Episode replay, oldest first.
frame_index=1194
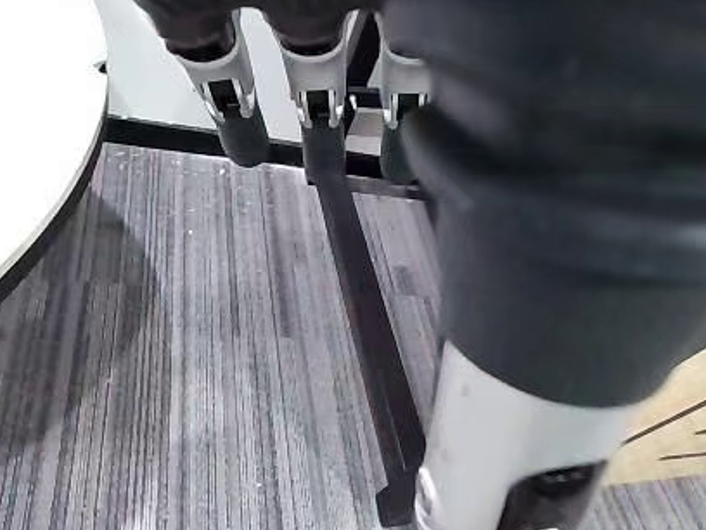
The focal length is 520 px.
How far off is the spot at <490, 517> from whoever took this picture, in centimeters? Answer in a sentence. The spot at <490, 517> sits 7.4 cm from the camera.
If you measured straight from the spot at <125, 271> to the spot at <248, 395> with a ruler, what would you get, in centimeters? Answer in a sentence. The distance of the spot at <125, 271> from the spot at <248, 395> is about 23.1 cm.
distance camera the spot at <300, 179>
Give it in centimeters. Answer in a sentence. The distance from the camera to the spot at <300, 179> is 89.7 cm.
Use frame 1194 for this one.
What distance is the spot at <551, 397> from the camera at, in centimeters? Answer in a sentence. The depth of the spot at <551, 397> is 6.3 cm.
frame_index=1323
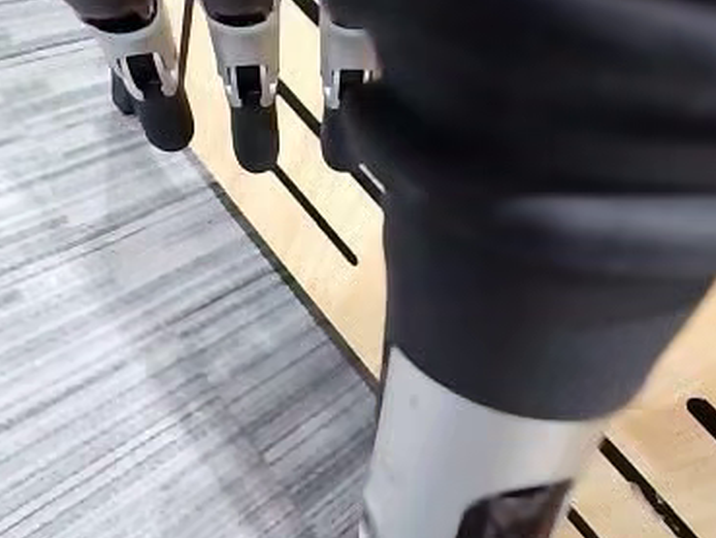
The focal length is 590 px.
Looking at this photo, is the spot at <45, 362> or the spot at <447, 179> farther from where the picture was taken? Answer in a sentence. Between the spot at <447, 179> and the spot at <45, 362>, the one that lies farther from the camera is the spot at <45, 362>.
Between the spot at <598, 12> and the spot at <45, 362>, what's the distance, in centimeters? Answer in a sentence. Measured point to point, the spot at <598, 12> and the spot at <45, 362> are 64.3 cm apart.
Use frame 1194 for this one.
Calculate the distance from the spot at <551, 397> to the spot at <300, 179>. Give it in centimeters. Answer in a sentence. The Euclidean distance from the spot at <551, 397> to the spot at <300, 179> measures 85.6 cm.
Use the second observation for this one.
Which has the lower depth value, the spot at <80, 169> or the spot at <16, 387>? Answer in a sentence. Between the spot at <80, 169> and the spot at <16, 387>, the lens is nearest to the spot at <16, 387>.
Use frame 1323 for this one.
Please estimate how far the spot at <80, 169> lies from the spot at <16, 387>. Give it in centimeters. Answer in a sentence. The straight-line distance between the spot at <80, 169> and the spot at <16, 387> is 30.5 cm.
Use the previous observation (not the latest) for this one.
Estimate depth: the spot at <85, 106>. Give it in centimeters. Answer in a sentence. Along the camera's viewing axis, the spot at <85, 106> is 36.5 cm out.
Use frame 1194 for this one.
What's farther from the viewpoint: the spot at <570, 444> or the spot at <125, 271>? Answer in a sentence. Of the spot at <570, 444> and the spot at <125, 271>, the more distant from the viewpoint is the spot at <125, 271>.
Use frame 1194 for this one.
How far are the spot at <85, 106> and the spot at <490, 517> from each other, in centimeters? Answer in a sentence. distance from the spot at <85, 106> to the spot at <490, 517> is roughly 37.9 cm
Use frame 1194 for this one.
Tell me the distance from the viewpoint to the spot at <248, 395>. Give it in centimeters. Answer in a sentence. Measured from the camera, the spot at <248, 395> is 62.3 cm away.
